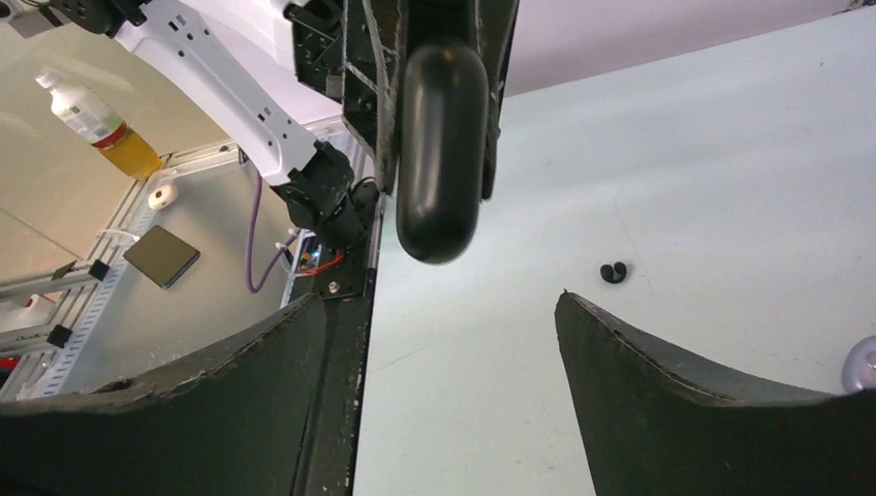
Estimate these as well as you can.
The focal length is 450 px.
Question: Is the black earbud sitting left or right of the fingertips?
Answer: To center on the black earbud, the arm must translate right.

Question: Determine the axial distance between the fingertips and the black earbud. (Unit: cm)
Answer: In the pointing direction, the distance still to close between the jaws and the black earbud is 19.4 cm.

